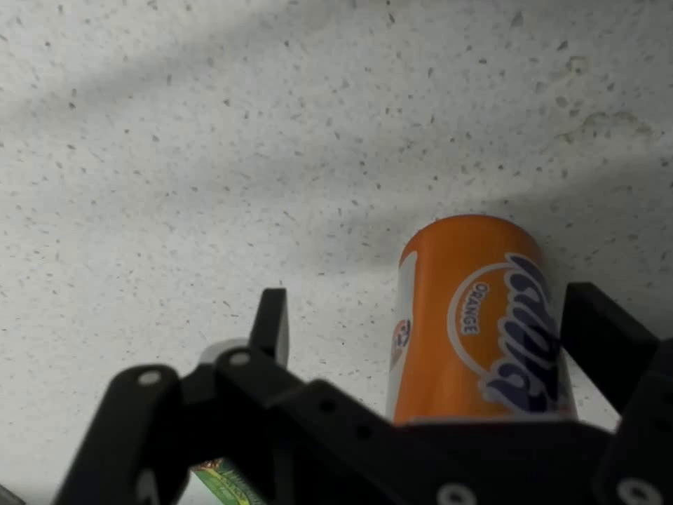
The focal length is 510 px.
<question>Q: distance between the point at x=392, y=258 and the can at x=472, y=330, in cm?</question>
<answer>6.2cm</answer>
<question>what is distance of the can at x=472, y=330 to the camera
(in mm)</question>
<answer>148mm</answer>
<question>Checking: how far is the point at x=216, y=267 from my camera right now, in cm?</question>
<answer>22.5cm</answer>
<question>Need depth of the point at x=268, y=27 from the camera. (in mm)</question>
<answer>154mm</answer>
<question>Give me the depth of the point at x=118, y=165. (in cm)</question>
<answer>19.8cm</answer>
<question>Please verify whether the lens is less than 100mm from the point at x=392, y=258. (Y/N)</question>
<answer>N</answer>
